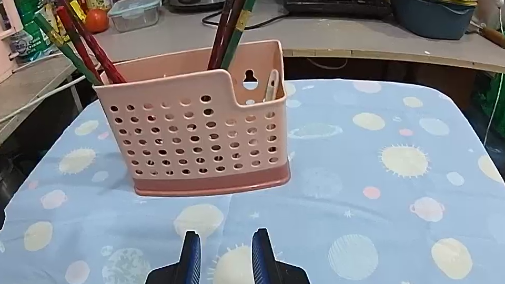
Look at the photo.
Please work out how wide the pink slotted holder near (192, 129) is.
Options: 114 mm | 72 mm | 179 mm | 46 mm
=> 179 mm
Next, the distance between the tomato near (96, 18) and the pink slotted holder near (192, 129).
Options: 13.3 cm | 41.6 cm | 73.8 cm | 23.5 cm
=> 73.8 cm
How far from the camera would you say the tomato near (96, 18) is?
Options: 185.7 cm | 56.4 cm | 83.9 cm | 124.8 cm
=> 83.9 cm
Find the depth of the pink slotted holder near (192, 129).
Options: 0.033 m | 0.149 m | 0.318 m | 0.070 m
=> 0.318 m
